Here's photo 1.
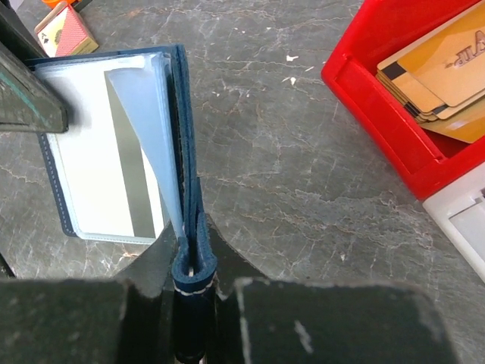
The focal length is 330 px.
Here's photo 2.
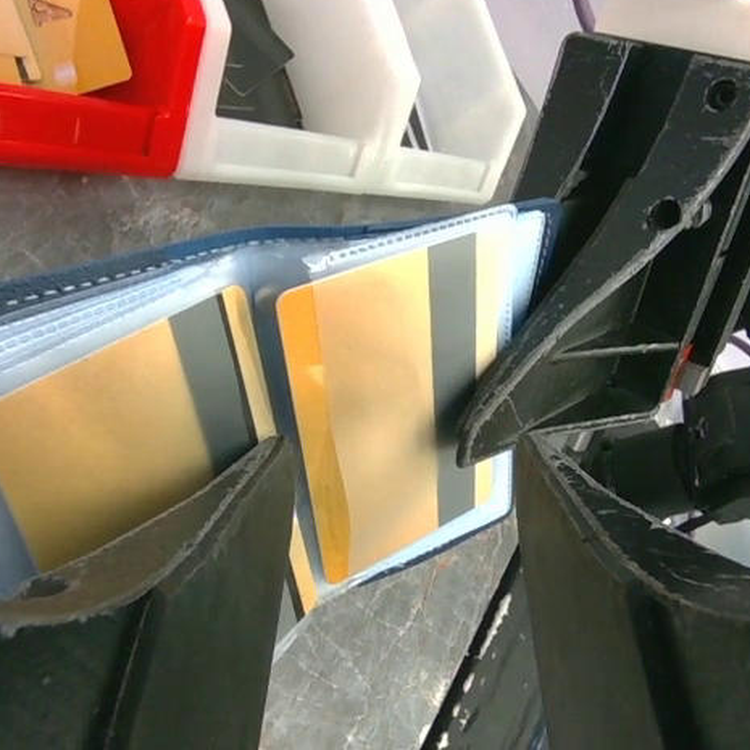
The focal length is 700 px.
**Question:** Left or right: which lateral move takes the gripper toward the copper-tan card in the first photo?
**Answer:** right

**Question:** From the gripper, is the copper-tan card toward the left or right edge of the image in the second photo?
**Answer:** left

